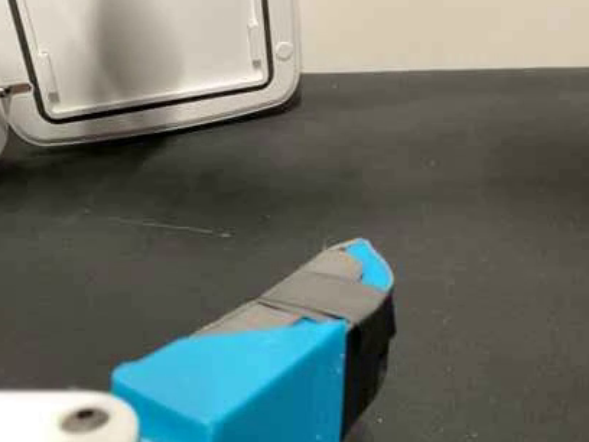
From the camera's viewpoint, is the spot at pixel [413, 3] closer in than the open door at [156, 6]? no
whats closer to the camera the spot at pixel [498, 288] or the spot at pixel [511, 68]
Use a full sentence. In this photo, of the spot at pixel [498, 288] and the spot at pixel [511, 68], the one closer to the camera is the spot at pixel [498, 288].
How much more distant from the viewpoint is the spot at pixel [163, 202] than the spot at pixel [436, 315], in centimetres? Round it. Use a full sentence. Seen from the camera, the spot at pixel [163, 202] lies further off than the spot at pixel [436, 315] by about 14 cm.
Depth to the spot at pixel [116, 321], please. (in centimetres) Round it. Use a full sentence. The estimated depth of the spot at pixel [116, 321] from the camera is 34 cm.
Please tell me the depth of the spot at pixel [495, 305] as seen from the camera. (in centimetres) Round it. Use a full sentence. The scene depth at the spot at pixel [495, 305] is 34 cm.
How much distance lies between the spot at pixel [498, 288] and the open door at [156, 6], point to point, in centimetres? Round it. Use a full sentence. A string stretched from the spot at pixel [498, 288] to the open door at [156, 6] would measure 38 cm.
